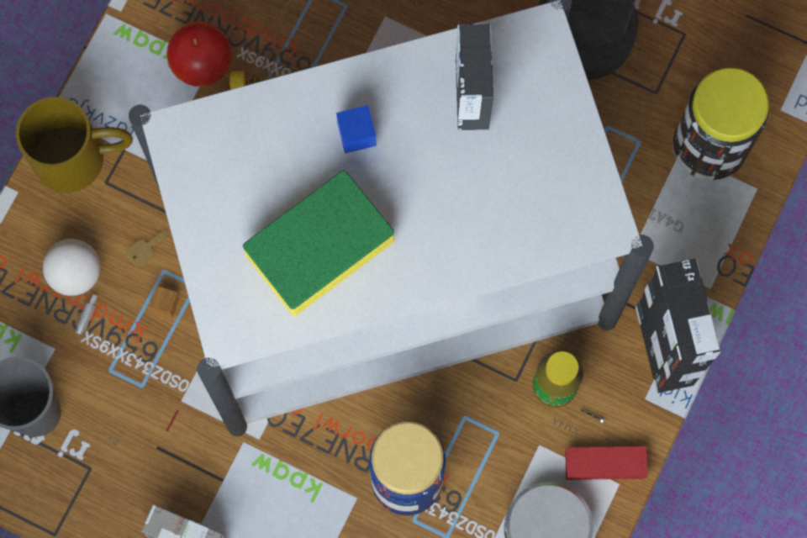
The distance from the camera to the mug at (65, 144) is 196 cm.
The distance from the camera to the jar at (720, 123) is 182 cm.
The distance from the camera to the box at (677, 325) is 174 cm.
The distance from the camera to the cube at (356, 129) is 163 cm.
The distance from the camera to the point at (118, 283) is 192 cm.
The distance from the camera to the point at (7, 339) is 191 cm.
